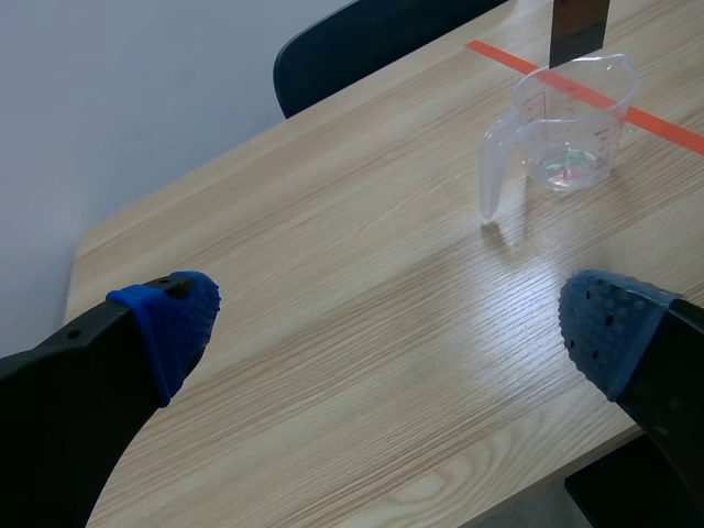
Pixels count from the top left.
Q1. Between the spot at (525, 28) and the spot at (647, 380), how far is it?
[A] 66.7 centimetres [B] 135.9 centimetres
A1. [A] 66.7 centimetres

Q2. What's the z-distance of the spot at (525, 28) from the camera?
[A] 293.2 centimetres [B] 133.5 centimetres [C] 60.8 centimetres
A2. [C] 60.8 centimetres

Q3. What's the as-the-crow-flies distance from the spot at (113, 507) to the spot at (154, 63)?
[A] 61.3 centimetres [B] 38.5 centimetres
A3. [A] 61.3 centimetres

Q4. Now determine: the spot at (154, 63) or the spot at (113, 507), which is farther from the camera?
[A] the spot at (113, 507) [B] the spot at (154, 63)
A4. [B] the spot at (154, 63)

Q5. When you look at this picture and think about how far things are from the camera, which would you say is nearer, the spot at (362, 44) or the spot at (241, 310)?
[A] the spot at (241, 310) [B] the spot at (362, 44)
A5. [A] the spot at (241, 310)

